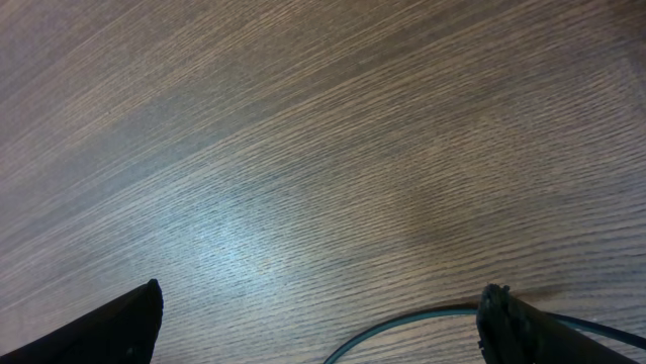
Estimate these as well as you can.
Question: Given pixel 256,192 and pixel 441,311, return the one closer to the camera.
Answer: pixel 441,311

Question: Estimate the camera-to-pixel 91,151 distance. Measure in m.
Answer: roughly 0.256 m

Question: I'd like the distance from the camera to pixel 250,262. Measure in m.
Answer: roughly 0.203 m

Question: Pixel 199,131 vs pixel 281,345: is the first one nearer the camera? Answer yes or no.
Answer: no

